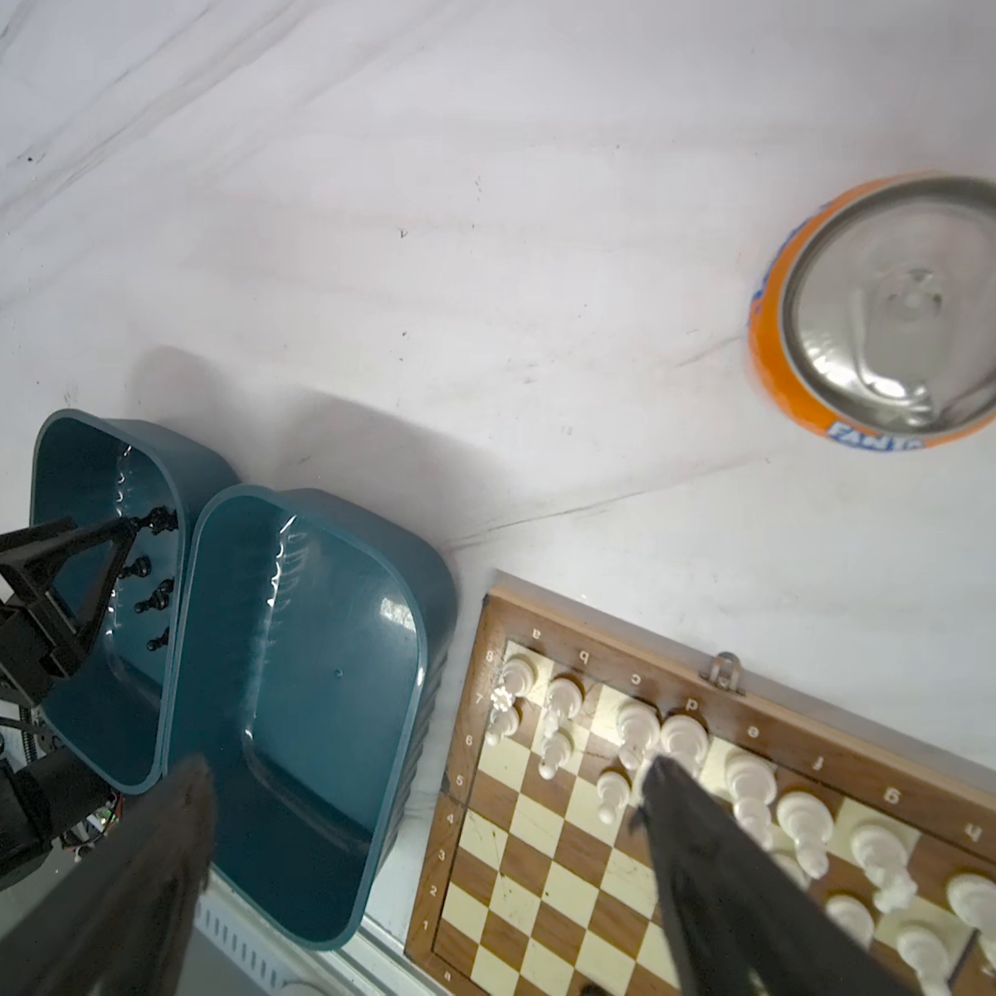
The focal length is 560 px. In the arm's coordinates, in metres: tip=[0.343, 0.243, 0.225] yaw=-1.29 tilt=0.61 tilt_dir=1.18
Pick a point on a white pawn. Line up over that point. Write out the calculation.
White pawn: pixel (805, 821)
Spot straight below the gripper: (618, 537)
Offset right in the picture ≈ 0.082 m
Offset up in the picture ≈ -0.102 m
Picture right, in the arm's axes = (cos(yaw), sin(yaw)) = (cos(-1.29), sin(-1.29)) = (0.277, -0.961)
Picture up, in the arm's axes = (-sin(yaw), cos(yaw)) = (0.961, 0.277)
Move = offset right × picture right + offset up × picture up = 0.082 × (0.277, -0.961) + (-0.102) × (0.961, 0.277) = (-0.075, -0.107) m
Goal = tip + move = (0.343, 0.243) + (-0.075, -0.107) = (0.268, 0.136) m
Distance to move = √((-0.075)² + (-0.107)²) = 0.131 m
Lined up already (within 0.02 m)? 0.131 ≥ 0.02, so no
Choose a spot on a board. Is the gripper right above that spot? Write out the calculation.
Board: pixel (534, 915)
Spot straight below the gripper: (618, 537)
Offset right in the picture ≈ -0.035 m
Offset up in the picture ≈ -0.202 m
Picture right, in the arm's axes = (cos(yaw), sin(yaw)) = (cos(-1.29), sin(-1.29)) = (0.277, -0.961)
Picture up, in the arm's axes = (-sin(yaw), cos(yaw)) = (0.961, 0.277)
Move = offset right × picture right + offset up × picture up = -0.035 × (0.277, -0.961) + (-0.202) × (0.961, 0.277) = (-0.204, -0.022) m
Goal = tip + move = (0.343, 0.243) + (-0.204, -0.022) = (0.139, 0.221) m
Distance to move = √((-0.204)² + (-0.022)²) = 0.205 m
Lined up (within 0.02 m)? 0.205 ≥ 0.02, so no
